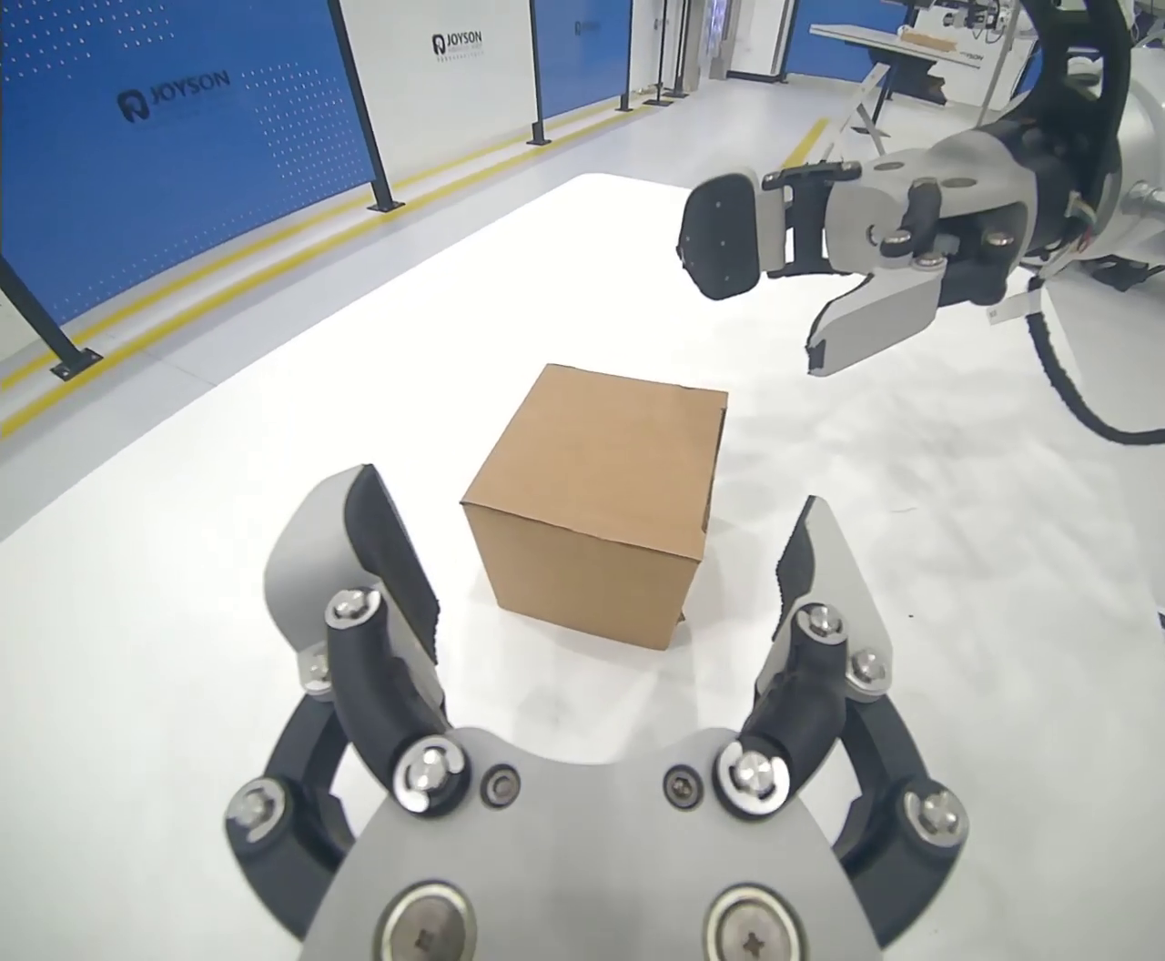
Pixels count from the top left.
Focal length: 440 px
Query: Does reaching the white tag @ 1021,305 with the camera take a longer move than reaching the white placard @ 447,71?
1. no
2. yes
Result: 1
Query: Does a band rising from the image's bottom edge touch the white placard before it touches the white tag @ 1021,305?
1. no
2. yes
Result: 1
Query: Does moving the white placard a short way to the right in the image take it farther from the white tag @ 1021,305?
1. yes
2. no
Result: 2
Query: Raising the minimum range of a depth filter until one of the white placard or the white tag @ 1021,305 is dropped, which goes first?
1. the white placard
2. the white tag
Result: 2
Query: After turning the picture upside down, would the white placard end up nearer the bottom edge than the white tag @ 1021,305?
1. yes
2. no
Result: 1
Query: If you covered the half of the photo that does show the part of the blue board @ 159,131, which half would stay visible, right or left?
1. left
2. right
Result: 2
